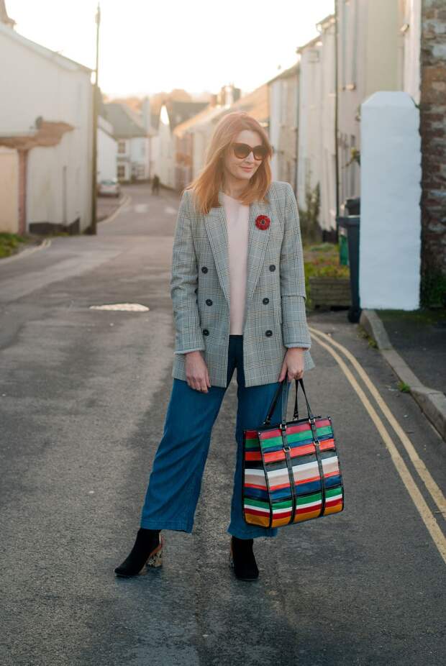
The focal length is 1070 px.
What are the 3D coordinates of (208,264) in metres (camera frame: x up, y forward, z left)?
(0.30, 4.68, 0.06)

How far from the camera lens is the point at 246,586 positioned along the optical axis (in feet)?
15.9

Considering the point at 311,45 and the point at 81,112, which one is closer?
the point at 311,45

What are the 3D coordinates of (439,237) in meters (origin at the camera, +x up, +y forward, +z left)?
(1.34, 15.00, -3.04)

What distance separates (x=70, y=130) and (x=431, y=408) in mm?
34774

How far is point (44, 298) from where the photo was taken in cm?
1647

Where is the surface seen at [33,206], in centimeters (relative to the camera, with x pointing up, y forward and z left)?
(469, 3962, 704)

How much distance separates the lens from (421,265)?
15078 millimetres

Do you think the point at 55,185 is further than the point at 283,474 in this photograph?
Yes

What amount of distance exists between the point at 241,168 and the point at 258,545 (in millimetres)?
1979

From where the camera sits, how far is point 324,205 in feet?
105

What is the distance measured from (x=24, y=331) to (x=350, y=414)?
213 inches

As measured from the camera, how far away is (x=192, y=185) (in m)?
4.76

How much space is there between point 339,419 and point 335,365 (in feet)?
8.58

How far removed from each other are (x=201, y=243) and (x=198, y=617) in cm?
159

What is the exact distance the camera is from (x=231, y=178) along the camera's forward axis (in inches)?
186

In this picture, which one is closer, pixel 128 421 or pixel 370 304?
pixel 128 421

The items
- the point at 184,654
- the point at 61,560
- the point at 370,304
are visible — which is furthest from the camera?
the point at 370,304

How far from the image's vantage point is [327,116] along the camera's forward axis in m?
31.9

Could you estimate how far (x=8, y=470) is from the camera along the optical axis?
22.1 feet

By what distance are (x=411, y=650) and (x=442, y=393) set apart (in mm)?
5072

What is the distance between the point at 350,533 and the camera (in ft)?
18.7

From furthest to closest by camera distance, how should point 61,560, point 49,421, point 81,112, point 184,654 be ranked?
point 81,112 > point 49,421 > point 61,560 > point 184,654
